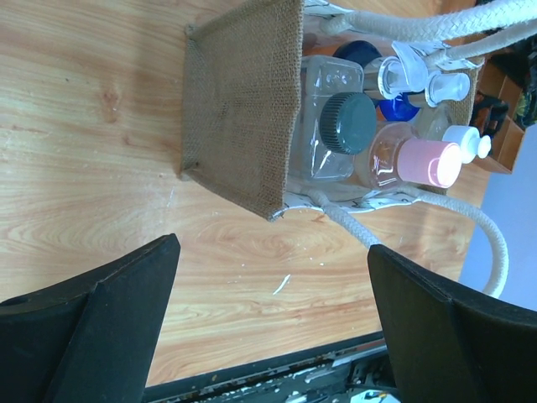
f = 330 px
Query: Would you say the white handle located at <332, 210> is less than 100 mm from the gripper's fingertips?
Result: Yes.
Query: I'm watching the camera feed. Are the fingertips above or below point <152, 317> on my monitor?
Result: Above.
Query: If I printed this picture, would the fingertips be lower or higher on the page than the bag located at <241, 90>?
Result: Lower.
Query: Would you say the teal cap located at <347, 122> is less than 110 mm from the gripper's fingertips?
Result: Yes.
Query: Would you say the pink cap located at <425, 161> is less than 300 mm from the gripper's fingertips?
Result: Yes.
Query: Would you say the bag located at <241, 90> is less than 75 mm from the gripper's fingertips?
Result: No.
